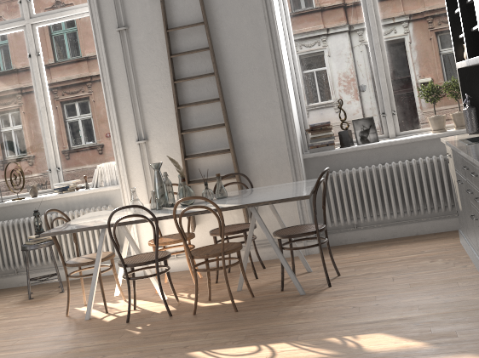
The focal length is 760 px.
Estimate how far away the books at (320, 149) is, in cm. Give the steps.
Endpoints: (309, 150), (335, 147)
Physical size ≈ 26.2 cm
Size in pixels = √((335 - 309)² + (150 - 147)²) = 26 px
Distance from the camera = focal length · physical size / size in pixels = 760 · 26.2 / 26 = 765.8 cm
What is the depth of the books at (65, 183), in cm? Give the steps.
Endpoints: (53, 186), (80, 181)
Physical size ≈ 29.6 cm
Size in pixels = √((80 - 53)² + (186 - 181)²) = 27 px
Distance from the camera = focal length · physical size / size in pixels = 760 · 29.6 / 27 = 833.2 cm
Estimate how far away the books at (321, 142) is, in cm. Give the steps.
Endpoints: (309, 142), (334, 139)
Physical size ≈ 25.6 cm
Size in pixels = √((334 - 309)² + (142 - 139)²) = 25 px
Distance from the camera = focal length · physical size / size in pixels = 760 · 25.6 / 25 = 778.2 cm
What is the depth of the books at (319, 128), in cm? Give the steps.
Endpoints: (306, 130), (332, 127)
Physical size ≈ 26.3 cm
Size in pixels = √((332 - 306)² + (130 - 127)²) = 26 px
Distance from the camera = focal length · physical size / size in pixels = 760 · 26.3 / 26 = 768.8 cm
